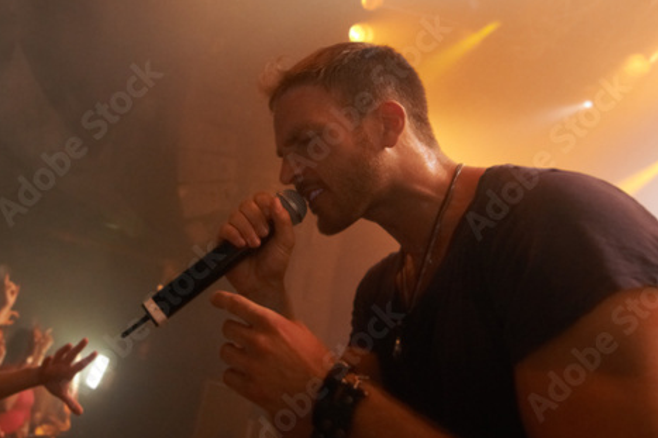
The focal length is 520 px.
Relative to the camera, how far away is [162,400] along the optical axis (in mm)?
8623

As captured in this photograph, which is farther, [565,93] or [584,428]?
[565,93]

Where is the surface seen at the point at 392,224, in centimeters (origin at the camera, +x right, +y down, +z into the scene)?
(18, 0, 183)

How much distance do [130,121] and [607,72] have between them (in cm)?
760

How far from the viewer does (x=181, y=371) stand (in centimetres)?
877

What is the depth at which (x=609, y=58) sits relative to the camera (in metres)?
8.67

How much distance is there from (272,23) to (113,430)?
23.3ft

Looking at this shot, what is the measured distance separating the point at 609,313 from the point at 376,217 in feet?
2.56

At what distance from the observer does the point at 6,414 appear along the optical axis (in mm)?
5053

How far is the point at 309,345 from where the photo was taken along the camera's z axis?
136 cm

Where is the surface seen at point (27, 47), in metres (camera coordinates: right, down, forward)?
(-4.61, -2.60, 6.86)

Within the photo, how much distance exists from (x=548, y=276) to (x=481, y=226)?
27cm

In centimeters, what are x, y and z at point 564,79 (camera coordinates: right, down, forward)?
(360, -235, 922)

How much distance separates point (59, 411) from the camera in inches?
287

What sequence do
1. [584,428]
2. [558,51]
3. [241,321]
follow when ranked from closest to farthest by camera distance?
[584,428]
[241,321]
[558,51]

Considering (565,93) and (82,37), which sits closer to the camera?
(82,37)

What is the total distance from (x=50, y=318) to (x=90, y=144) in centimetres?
317

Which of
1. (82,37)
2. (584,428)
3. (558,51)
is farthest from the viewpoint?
(558,51)

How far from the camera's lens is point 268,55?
827 cm

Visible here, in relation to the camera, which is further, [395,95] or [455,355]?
[395,95]

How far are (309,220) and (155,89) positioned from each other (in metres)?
3.97

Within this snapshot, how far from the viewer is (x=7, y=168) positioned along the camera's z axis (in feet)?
24.2

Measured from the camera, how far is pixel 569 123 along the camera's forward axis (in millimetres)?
10413
